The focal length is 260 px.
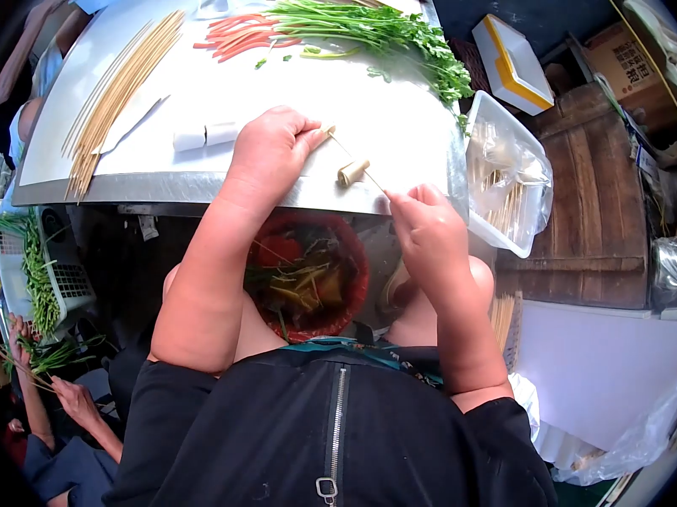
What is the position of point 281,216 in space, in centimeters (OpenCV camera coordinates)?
(-11.8, -7.6, 52.8)

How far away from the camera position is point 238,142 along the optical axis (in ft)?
0.707

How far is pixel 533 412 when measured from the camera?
521 millimetres

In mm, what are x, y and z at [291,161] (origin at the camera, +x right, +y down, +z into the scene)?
(-43, -83, 224)

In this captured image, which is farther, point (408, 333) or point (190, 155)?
point (408, 333)

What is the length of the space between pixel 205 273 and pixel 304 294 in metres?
0.371

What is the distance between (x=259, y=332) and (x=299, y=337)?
0.166 m

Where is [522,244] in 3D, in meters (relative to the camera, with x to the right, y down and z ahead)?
(0.426, -0.018, 0.494)

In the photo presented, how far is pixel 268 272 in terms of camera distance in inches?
20.79

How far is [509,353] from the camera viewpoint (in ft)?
2.151

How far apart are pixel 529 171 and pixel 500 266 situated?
598mm

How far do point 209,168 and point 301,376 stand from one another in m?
0.256

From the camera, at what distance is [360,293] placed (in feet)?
1.788

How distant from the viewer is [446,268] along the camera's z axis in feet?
0.754

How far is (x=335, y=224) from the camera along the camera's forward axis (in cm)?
54.3

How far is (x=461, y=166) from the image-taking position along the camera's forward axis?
1.074 ft

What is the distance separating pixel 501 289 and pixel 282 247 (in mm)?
862

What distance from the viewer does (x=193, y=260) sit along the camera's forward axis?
21.5 centimetres

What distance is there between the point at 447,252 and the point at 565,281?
2.505ft
